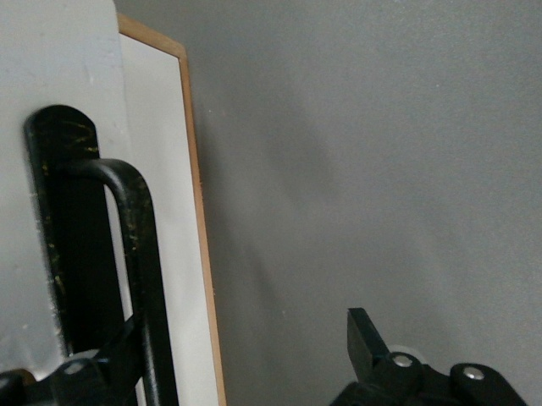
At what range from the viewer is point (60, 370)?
0.341 ft

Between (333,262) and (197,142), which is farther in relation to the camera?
(197,142)

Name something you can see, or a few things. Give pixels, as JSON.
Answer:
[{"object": "black wire handle", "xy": [140, 255]}]

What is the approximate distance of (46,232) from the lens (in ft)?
0.419

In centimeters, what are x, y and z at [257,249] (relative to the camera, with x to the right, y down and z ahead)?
(-1.3, 3.6, 28.1)

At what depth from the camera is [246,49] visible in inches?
10.00

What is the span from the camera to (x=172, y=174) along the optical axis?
0.252 metres

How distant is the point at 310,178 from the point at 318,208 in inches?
0.97

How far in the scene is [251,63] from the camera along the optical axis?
0.255 meters

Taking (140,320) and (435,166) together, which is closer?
(140,320)

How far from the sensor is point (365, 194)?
244mm

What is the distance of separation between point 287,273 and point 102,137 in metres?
0.179

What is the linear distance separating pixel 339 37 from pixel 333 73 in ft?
0.079

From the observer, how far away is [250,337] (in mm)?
300

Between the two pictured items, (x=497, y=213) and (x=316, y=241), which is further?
(x=316, y=241)

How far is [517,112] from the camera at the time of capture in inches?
8.02

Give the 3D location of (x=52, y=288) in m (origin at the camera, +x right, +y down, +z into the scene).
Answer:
(-0.089, 0.033, 0.131)

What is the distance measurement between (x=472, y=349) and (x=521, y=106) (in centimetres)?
17.1
